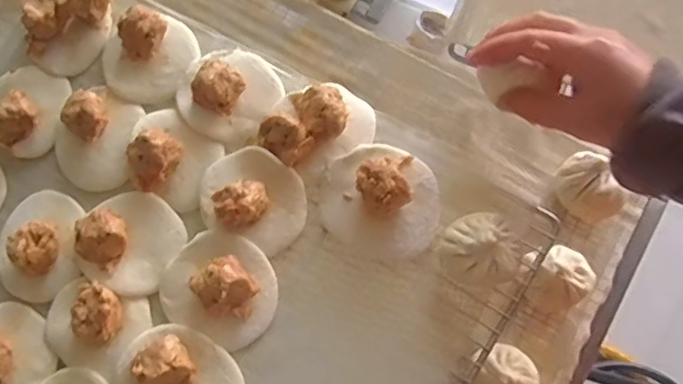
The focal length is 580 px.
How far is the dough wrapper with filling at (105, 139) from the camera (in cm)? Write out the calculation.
Edge pixels: (99, 86), (99, 192)
True size ≈ 9.0 cm
Size in pixels = 192 - 86 = 106 px
Distance from the camera = focal length * true size / size in pixels = 580 * 9.0 / 106 = 49.2 cm
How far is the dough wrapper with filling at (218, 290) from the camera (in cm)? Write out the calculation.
Edge pixels: (168, 265), (273, 319)
True size ≈ 9.0 cm
Size in pixels = sqrt((273 - 168)^2 + (319 - 265)^2) = 118 px
Distance from the camera = focal length * true size / size in pixels = 580 * 9.0 / 118 = 44.2 cm
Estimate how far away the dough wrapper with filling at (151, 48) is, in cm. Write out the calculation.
Edge pixels: (171, 16), (127, 101)
True size ≈ 8.3 cm
Size in pixels = sqrt((171 - 127)^2 + (101 - 16)^2) = 96 px
Distance from the camera = focal length * true size / size in pixels = 580 * 8.3 / 96 = 50.1 cm
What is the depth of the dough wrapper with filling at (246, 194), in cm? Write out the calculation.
Edge pixels: (204, 173), (305, 222)
True size ≈ 8.9 cm
Size in pixels = sqrt((305 - 204)^2 + (222 - 173)^2) = 112 px
Distance from the camera = focal length * true size / size in pixels = 580 * 8.9 / 112 = 46.1 cm
